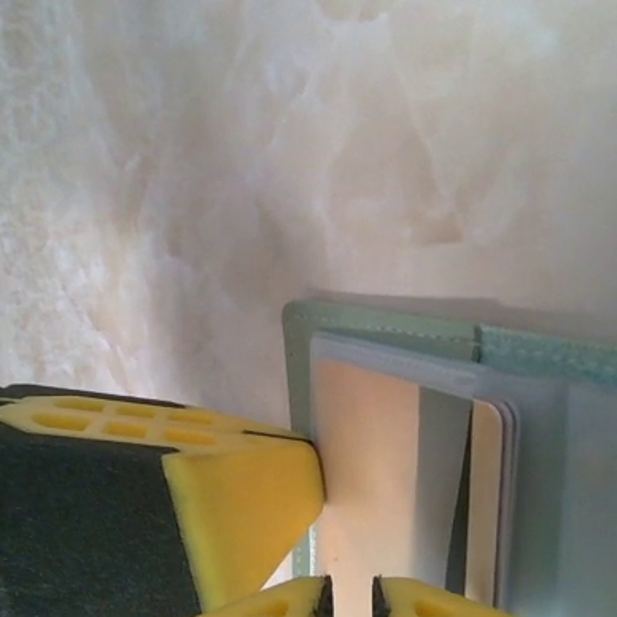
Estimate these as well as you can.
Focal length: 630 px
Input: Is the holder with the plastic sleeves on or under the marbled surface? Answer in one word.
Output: On
Input: How far forward until the jaws are level with the point at pixel <376, 444>? No need to be exact.
Output: 0.04 m
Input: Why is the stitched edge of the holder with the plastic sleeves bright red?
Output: The stitched edge is not red; it is a muted green.
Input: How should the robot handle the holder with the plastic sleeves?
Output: Grip it gently by its edge so the thin sleeves don't bend or tear.
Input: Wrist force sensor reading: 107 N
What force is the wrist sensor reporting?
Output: 107 N
